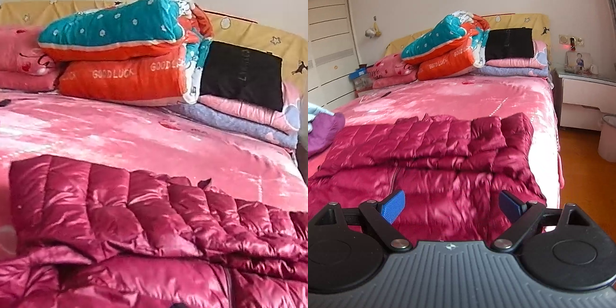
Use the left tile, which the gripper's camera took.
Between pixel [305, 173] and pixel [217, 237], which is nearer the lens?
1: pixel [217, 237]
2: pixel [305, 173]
1
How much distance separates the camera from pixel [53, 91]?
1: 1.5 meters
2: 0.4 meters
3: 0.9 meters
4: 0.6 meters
1
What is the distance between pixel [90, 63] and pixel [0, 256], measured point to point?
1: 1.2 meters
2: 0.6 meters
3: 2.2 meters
1
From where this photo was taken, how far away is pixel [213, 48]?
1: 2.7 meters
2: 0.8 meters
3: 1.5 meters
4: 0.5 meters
3
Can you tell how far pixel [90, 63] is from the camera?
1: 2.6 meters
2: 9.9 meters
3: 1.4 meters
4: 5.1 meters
3
